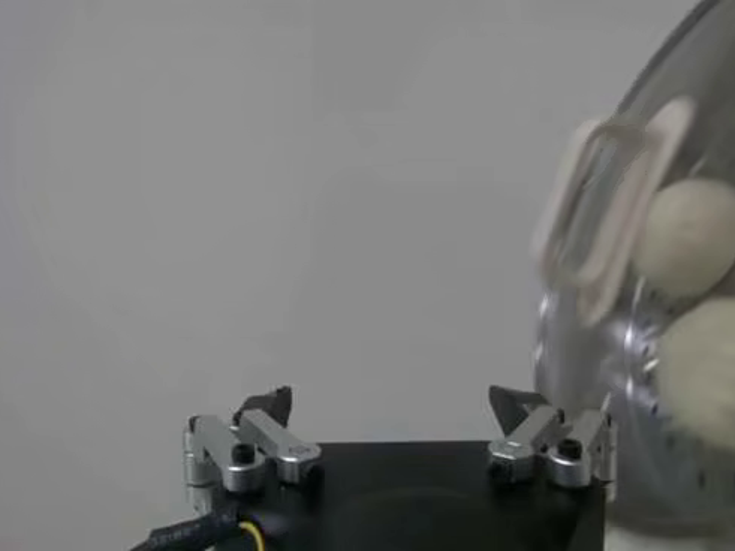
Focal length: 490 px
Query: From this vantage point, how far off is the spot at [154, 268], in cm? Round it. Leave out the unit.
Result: 58
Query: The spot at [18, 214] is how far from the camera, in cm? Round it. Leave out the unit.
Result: 58
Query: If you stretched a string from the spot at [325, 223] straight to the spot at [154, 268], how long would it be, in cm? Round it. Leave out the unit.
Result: 21
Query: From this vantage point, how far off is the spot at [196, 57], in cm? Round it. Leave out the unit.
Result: 53
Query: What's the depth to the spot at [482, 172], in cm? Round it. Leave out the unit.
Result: 53
